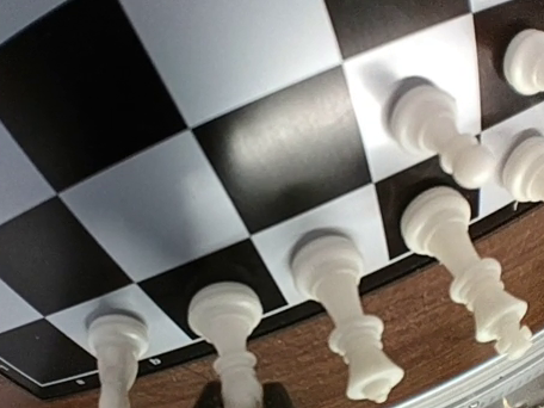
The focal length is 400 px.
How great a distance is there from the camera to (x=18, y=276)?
0.09m

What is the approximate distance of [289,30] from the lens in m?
0.07

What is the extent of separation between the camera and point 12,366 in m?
0.11

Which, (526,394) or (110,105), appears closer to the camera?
(110,105)

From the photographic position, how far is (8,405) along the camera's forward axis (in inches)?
6.14

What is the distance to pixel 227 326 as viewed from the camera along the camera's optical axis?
0.316 feet

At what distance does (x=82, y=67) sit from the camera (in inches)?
2.41

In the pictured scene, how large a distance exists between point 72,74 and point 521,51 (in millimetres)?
93

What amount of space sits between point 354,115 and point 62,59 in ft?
0.19

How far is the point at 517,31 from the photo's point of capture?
0.08 meters

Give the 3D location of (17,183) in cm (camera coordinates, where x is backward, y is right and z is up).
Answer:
(-7.1, -5.2, 0.4)

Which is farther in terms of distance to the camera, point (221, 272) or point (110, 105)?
point (221, 272)

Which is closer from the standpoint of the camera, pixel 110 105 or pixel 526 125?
pixel 110 105

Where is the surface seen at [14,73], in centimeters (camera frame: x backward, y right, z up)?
(-5.8, -4.5, 2.3)

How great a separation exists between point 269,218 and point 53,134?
0.05 meters

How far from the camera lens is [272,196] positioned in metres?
0.09

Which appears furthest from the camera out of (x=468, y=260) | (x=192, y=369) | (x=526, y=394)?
(x=526, y=394)

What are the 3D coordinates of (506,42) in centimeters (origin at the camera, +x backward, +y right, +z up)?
(-7.7, 5.5, 3.6)

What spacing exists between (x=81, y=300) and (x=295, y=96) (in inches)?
2.93

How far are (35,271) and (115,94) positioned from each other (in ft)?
0.17

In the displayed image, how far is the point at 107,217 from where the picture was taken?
8.2 centimetres

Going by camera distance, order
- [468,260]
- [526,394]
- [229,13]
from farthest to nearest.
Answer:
[526,394]
[468,260]
[229,13]

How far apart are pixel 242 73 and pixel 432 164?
53mm
